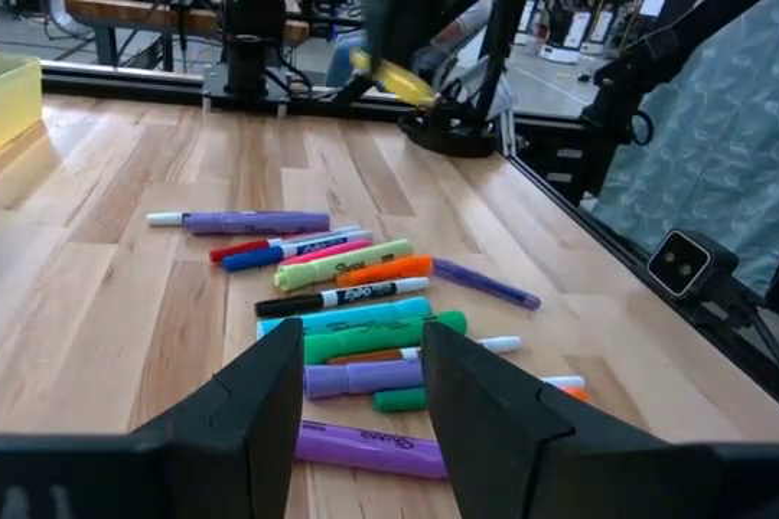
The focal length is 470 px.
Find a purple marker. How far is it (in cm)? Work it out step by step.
Pixel: (331, 444)
Edges: (370, 469), (375, 432)
Apparent size = √((375 − 370)² + (469 − 432)²) = 37 px
True size ≈ 1.8 cm
Depth = focal length × true size / apparent size = 470 × 1.8 / 37 = 22.9 cm
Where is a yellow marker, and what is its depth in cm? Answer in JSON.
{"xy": [391, 72], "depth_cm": 28.3}
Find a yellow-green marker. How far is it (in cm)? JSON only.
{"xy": [302, 274], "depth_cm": 34.9}
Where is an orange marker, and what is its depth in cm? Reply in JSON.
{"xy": [414, 265], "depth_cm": 38.2}
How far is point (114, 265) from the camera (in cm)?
34.9
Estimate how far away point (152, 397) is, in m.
0.256
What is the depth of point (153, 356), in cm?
28.0
